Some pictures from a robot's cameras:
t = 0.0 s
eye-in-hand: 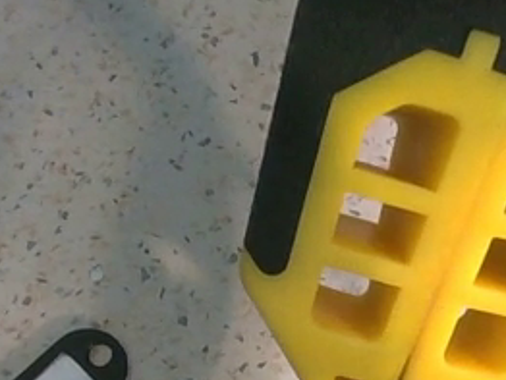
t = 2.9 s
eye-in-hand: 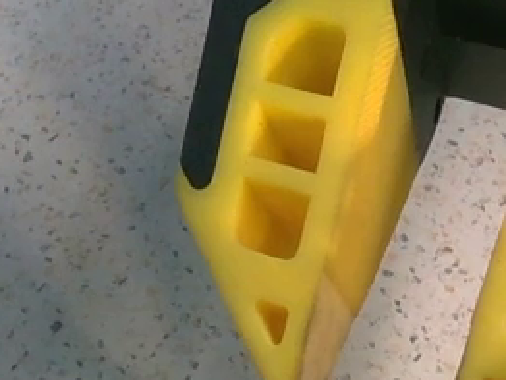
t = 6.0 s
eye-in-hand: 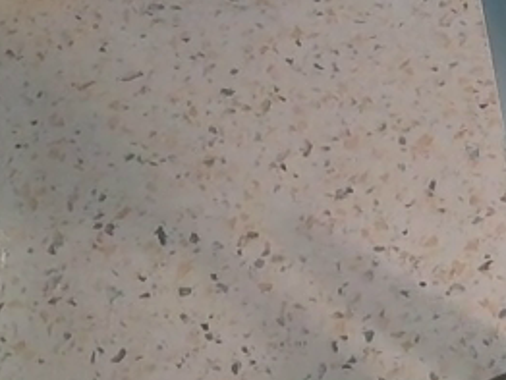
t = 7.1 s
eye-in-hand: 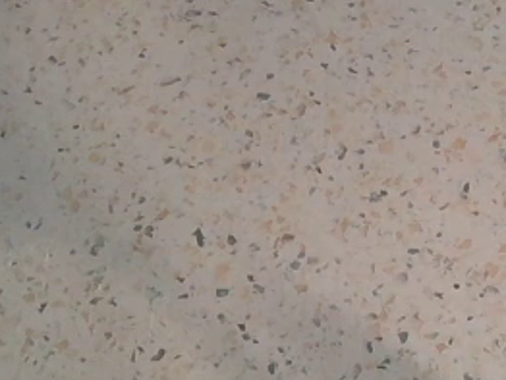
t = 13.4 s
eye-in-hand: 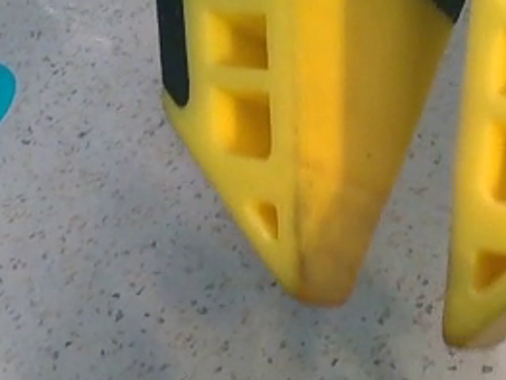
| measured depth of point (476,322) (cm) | 9.3 |
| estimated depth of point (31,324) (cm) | 30.1 |
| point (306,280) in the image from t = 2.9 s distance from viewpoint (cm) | 10.6 |
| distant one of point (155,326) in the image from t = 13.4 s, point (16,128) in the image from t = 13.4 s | point (16,128) in the image from t = 13.4 s |
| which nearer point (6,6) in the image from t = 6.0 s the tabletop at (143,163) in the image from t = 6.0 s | tabletop at (143,163) in the image from t = 6.0 s |
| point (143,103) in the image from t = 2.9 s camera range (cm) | 30.2 |
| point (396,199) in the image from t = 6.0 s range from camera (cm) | 20.3 |
